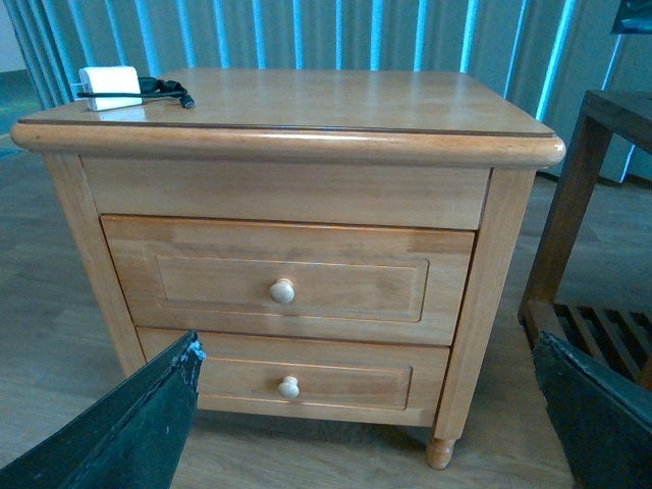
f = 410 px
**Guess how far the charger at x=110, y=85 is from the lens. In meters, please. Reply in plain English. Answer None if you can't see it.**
The charger at x=110, y=85 has a depth from the camera of 0.382 metres.

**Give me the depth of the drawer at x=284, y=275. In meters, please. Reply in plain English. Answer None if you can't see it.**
Looking through the camera, the drawer at x=284, y=275 is about 0.420 metres away.

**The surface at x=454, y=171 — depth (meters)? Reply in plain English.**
The distance between the camera and the surface at x=454, y=171 comes out to 0.344 metres.

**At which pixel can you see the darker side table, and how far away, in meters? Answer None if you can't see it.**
x=600, y=112, 0.580 metres

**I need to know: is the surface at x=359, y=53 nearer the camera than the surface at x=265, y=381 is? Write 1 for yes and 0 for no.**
0

